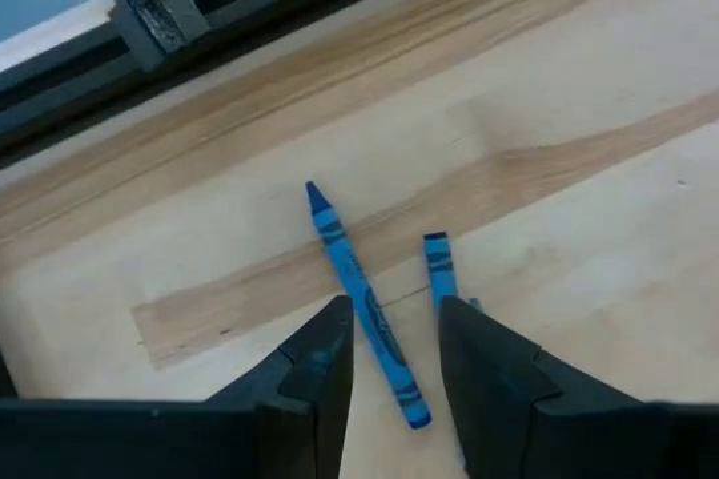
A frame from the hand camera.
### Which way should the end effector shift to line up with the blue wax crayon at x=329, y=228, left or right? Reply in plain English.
Hmm, left.

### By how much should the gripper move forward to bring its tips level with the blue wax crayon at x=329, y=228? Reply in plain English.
The blue wax crayon at x=329, y=228: 0.045 m.

